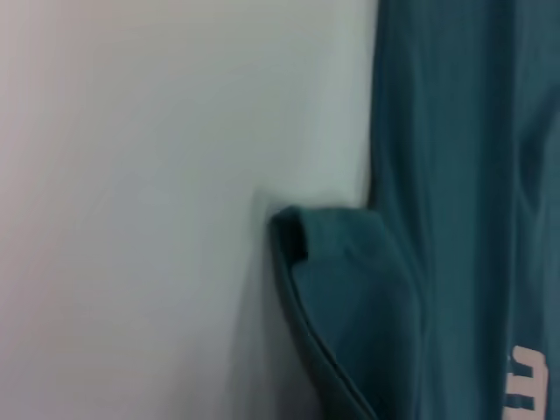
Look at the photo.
depth of the spot at pixel (550, 238)
Use mm. Roughly is fine.
=> 459 mm.
Compare the depth of the spot at pixel (526, 262) and the spot at pixel (388, 219). Which is farther?
=> The spot at pixel (526, 262).
I need to know which is nearer the camera, the spot at pixel (387, 362) or the spot at pixel (288, 176).
=> The spot at pixel (288, 176).
Looking at this photo, is the spot at pixel (205, 77) farther from the camera than the spot at pixel (305, 203)? Answer yes or no.
=> No.
Taking depth into account, what's the distance between the spot at pixel (388, 219) and the spot at pixel (526, 262) in mm? Roughly is fine.
=> 176 mm.
